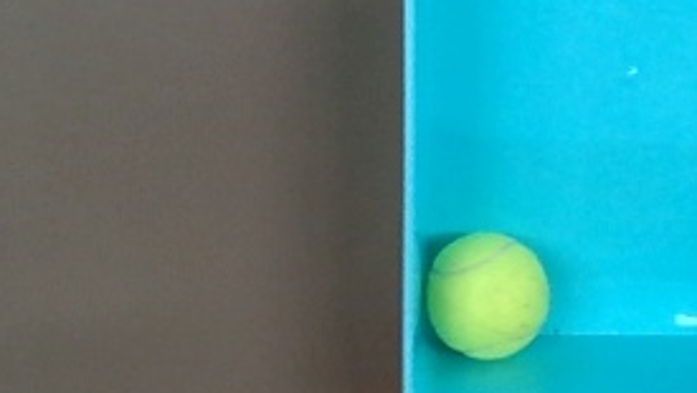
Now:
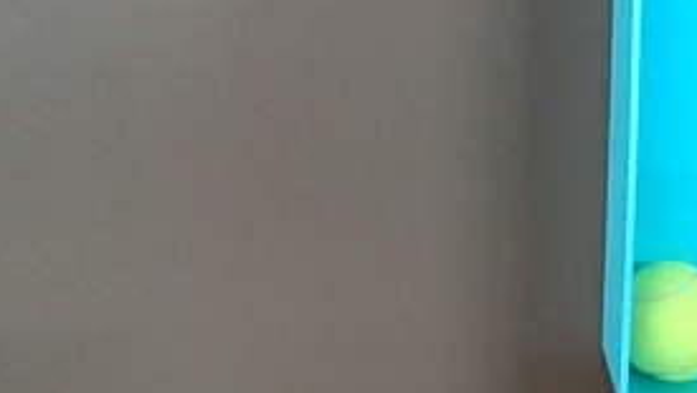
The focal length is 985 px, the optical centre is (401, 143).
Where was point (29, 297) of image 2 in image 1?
out of view
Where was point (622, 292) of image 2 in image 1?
[406, 265]
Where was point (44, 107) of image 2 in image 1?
out of view
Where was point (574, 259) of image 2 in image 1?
[389, 230]
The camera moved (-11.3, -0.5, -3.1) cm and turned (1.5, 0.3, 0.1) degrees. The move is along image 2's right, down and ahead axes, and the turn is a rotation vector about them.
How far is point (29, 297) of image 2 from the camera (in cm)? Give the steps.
Same point in image 1: out of view, so can't triangulate
Depth ≈ 60.0 cm
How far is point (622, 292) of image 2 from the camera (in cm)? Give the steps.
Same point in image 1: (406, 265)
Lens distortion: small
With the camera's turn undone = (406, 265) rotated by (-1.5, -0.3, -0.1) degrees = (401, 291)
Shift in x = 401 − 622 = -221 px
Pixels from centre = 401 − 401 = 0 px
Depth = (focal length × move right − pixels from centre × move ahead) / shift = (985 × (-11.3) − 0 × (-3.1)) / (-221) = (-11130.5 − 0) / (-221) = -11130.5 / (-221) = 50.4 cm
